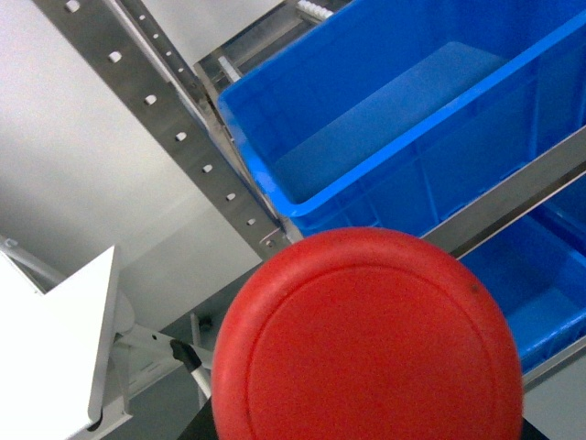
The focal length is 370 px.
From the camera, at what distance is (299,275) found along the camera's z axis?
77 mm

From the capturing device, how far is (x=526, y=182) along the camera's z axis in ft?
1.506

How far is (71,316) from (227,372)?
34.12 inches

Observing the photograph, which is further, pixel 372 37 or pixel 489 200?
pixel 372 37

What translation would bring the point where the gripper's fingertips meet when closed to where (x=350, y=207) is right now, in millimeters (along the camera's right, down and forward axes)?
(39, -44, 273)

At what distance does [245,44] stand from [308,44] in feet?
2.044

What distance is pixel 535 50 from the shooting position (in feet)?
1.107

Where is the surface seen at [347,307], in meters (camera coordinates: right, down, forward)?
(0.009, 0.016, 0.076)

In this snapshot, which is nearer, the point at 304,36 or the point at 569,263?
the point at 304,36

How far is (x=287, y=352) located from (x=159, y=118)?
36.8cm

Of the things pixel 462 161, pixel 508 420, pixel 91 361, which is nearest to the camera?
pixel 508 420

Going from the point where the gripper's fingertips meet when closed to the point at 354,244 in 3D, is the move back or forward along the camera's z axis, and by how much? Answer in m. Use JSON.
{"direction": "back", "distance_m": 0.022}

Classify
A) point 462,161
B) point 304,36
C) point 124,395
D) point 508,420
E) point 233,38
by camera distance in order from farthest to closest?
point 233,38 > point 124,395 > point 304,36 > point 462,161 > point 508,420

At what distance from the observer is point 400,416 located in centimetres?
8.5

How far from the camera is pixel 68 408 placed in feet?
1.963

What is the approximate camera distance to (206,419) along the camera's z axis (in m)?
0.061

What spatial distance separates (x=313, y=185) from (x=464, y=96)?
0.286 meters

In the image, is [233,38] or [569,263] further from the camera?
[233,38]

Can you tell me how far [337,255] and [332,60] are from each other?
0.586 m

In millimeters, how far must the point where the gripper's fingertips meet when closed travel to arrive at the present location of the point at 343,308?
25

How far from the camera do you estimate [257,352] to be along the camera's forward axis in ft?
0.272

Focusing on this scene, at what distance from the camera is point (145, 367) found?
1.055 meters

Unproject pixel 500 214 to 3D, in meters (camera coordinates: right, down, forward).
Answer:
(0.256, -0.020, 0.478)

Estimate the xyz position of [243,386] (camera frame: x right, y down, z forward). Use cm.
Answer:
(-1.1, 2.8, 6.6)

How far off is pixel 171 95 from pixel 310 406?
1.251 feet

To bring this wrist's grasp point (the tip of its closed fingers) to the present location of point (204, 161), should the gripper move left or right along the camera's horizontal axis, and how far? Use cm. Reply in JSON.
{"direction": "left", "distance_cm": 12.5}

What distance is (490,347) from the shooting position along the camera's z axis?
76 mm
